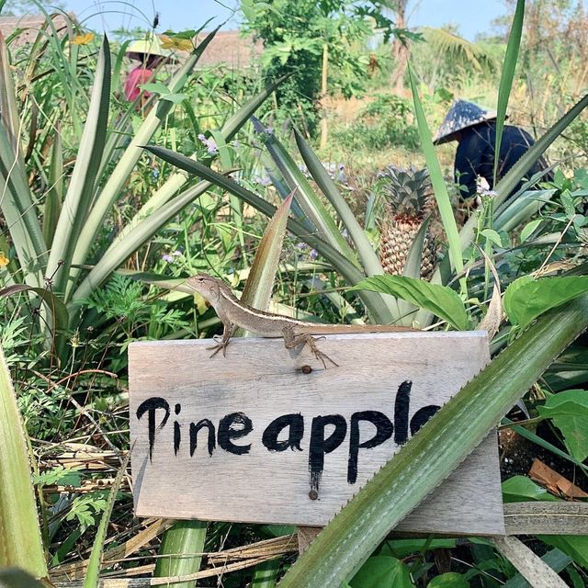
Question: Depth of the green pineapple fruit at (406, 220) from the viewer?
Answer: About 2.08 meters.

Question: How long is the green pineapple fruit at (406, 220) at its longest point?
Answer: About 0.23 meters.

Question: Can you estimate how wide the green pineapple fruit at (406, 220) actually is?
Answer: About 0.10 meters.

